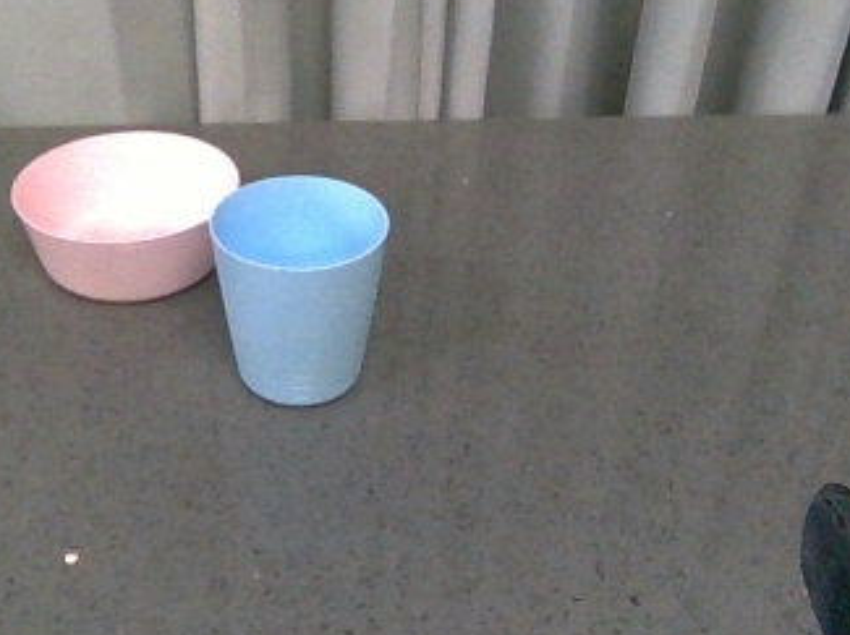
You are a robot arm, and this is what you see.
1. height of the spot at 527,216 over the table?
0.0 cm.
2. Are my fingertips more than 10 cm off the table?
Yes.
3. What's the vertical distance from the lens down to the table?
30.6 cm.
